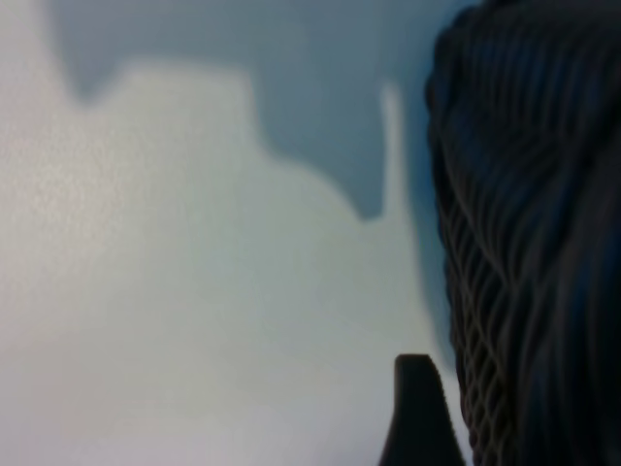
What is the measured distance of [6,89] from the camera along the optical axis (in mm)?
122

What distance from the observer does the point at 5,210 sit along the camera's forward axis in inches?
5.33

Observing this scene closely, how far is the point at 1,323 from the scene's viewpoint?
0.151 m

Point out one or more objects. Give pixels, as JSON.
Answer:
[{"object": "woven wall", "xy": [524, 244]}]
